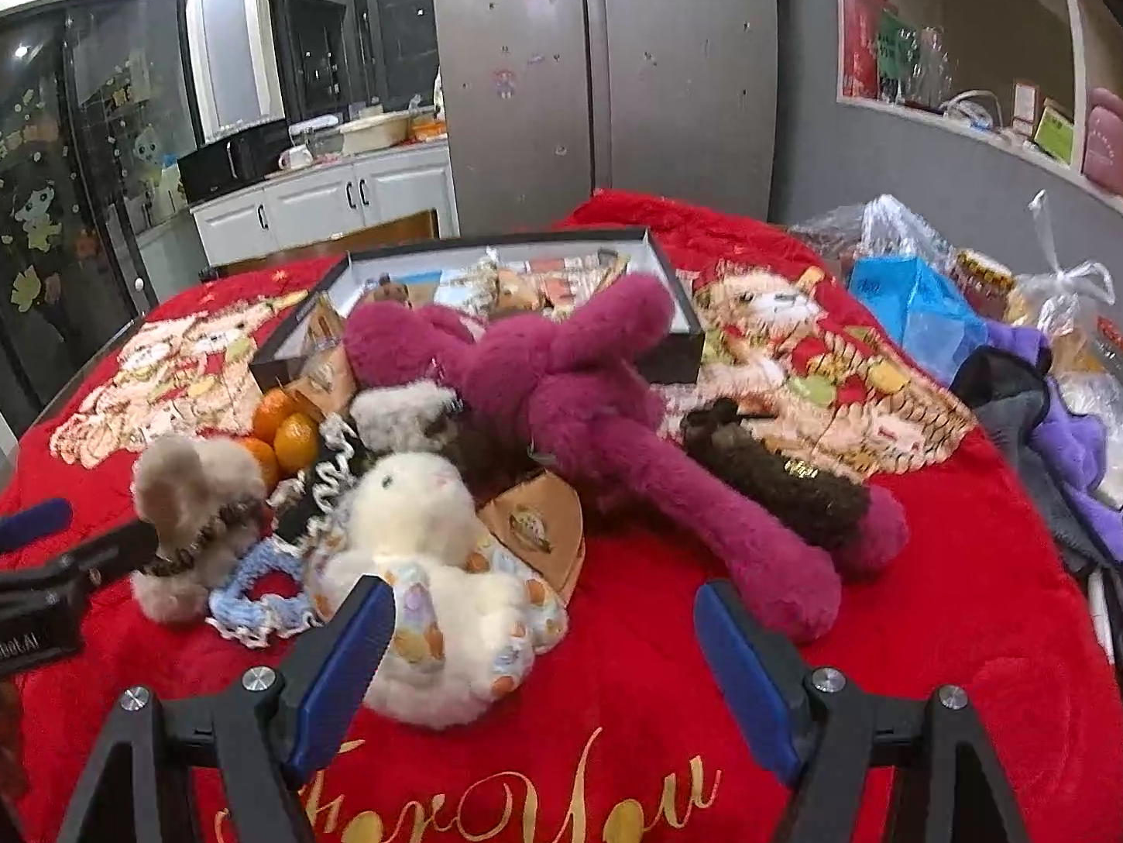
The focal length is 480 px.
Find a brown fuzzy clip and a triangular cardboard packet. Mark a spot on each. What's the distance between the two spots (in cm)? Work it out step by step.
Brown fuzzy clip: at (783, 481), depth ≈ 17.5 cm
Triangular cardboard packet: at (539, 528), depth ≈ 18.2 cm
Difference across the image ≈ 10.0 cm
Depth difference = 18.2 - 17.5 = 0.7 cm
Distance = √(difference across the image² + depth difference²) = √(10.0² + 0.7²) = 10.0 cm
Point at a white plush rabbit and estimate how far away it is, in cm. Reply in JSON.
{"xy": [427, 535], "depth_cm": 16.0}
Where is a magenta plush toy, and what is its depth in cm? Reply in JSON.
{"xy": [590, 396], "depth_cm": 18.3}
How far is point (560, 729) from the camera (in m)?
0.150
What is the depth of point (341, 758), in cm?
13.9
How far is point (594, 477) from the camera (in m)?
0.188
